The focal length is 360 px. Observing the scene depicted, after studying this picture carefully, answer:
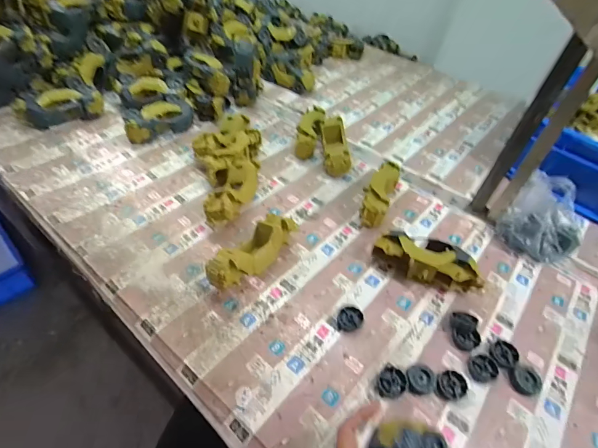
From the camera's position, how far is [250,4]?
3.551ft

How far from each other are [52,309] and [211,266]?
37.61 inches

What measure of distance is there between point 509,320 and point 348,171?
1.341 ft

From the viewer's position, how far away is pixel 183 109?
80.1 cm

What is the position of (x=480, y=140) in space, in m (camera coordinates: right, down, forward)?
(0.451, -0.207, 0.884)

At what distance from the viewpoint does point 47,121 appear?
30.29 inches

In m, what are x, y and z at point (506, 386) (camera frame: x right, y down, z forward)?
(0.279, 0.219, 0.479)

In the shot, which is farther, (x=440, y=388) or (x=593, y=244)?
(x=593, y=244)

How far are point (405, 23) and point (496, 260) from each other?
195.2 centimetres

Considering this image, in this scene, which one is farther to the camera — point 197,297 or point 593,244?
point 593,244

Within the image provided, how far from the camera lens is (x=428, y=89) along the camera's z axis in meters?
1.082

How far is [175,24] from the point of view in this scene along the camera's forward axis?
974mm

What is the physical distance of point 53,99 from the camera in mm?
788

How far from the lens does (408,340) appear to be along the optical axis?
513 millimetres

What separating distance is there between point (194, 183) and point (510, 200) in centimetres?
59.2

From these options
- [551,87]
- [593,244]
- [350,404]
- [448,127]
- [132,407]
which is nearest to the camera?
[350,404]

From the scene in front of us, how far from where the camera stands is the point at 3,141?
750 millimetres

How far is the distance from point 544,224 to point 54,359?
1362mm

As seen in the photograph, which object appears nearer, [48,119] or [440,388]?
[440,388]

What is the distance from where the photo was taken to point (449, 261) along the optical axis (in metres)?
0.551

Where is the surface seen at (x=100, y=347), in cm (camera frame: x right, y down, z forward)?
(-63.7, 39.7, 114.3)

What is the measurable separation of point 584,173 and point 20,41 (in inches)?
48.44

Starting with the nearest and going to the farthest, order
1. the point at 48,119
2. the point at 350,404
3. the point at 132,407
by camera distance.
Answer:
the point at 350,404 → the point at 48,119 → the point at 132,407
